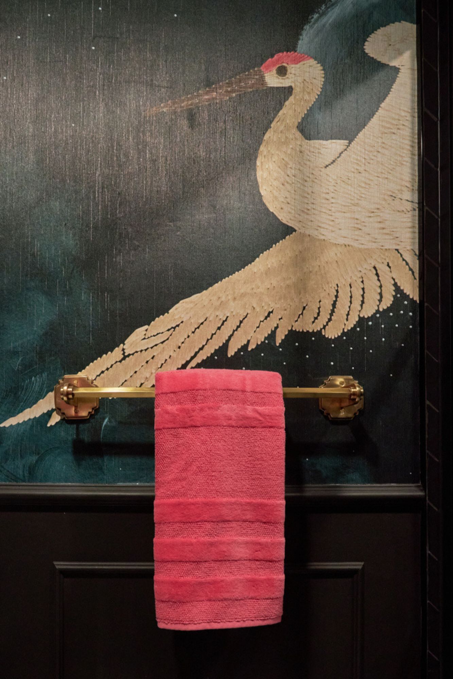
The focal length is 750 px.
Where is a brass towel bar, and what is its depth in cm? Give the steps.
Pixel: (89, 396)
Opposite edges: (56, 396), (361, 396)
Apparent size = 361 - 56 = 305 px
Physical size ≈ 57.0 cm
Distance = focal length · physical size / apparent size = 750 · 57.0 / 305 = 140.2 cm
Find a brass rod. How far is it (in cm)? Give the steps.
Pixel: (152, 392)
Opposite edges: (72, 392), (349, 392)
Apparent size = 349 - 72 = 277 px
Physical size ≈ 50.0 cm
Distance = focal length · physical size / apparent size = 750 · 50.0 / 277 = 135.4 cm
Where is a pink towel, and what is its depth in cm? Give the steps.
Pixel: (219, 498)
Opposite edges: (217, 626), (219, 370)
Apparent size = √((219 - 217)² + (626 - 370)²) = 256 px
Physical size ≈ 43.1 cm
Distance = focal length · physical size / apparent size = 750 · 43.1 / 256 = 126.3 cm
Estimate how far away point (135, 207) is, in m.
1.42
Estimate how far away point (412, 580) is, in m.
1.41
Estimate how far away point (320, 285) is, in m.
1.43
